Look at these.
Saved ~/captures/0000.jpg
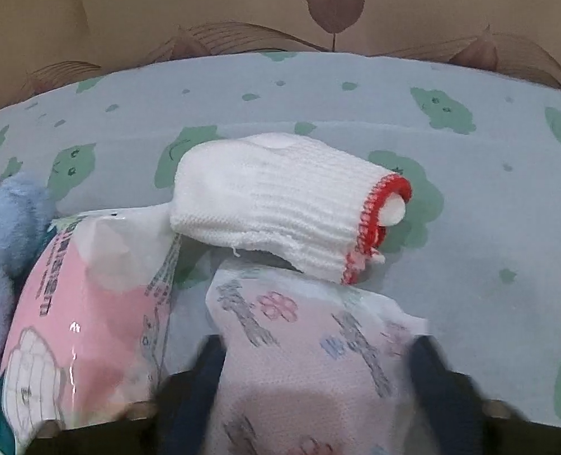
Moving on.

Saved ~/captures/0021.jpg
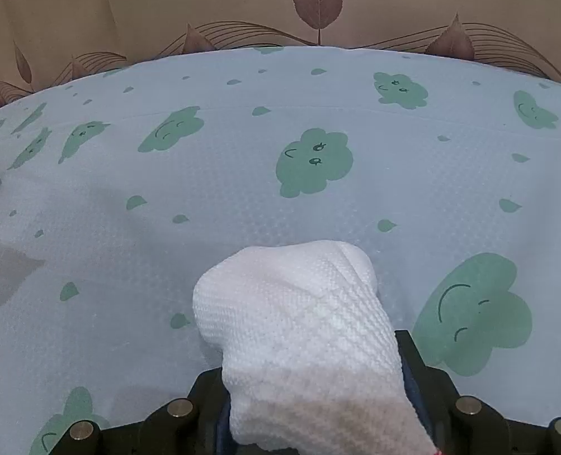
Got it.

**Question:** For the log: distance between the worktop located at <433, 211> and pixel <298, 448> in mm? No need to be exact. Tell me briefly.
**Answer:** About 135 mm apart.

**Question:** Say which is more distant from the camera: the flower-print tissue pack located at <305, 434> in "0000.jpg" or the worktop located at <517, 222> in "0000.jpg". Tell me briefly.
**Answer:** Probably the worktop.

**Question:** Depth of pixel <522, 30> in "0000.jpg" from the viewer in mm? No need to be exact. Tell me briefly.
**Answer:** Approximately 231 mm.

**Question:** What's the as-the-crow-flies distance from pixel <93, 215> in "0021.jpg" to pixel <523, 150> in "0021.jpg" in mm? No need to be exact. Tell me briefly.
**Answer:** Around 292 mm.

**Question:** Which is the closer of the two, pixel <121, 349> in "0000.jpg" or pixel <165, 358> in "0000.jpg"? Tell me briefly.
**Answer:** Pixel <121, 349> in "0000.jpg" is in front.

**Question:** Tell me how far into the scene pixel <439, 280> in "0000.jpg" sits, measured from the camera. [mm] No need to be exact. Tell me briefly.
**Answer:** 135 mm.

